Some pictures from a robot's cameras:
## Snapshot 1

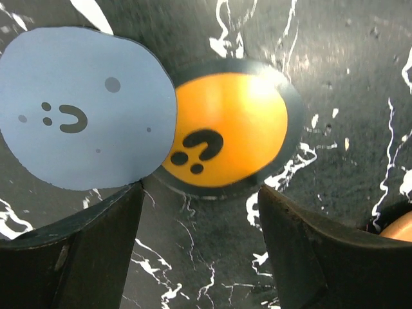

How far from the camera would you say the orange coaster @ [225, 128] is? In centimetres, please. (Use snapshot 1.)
13.6
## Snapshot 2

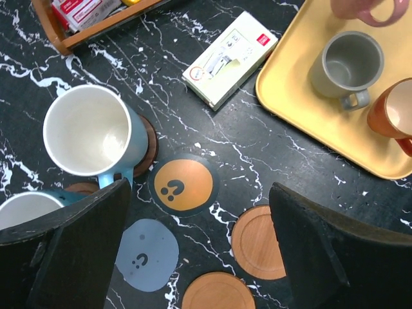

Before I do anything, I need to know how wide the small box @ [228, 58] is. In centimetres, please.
5.8
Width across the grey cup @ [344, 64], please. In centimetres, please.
6.5
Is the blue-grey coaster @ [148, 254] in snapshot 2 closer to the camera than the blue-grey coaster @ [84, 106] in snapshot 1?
nope
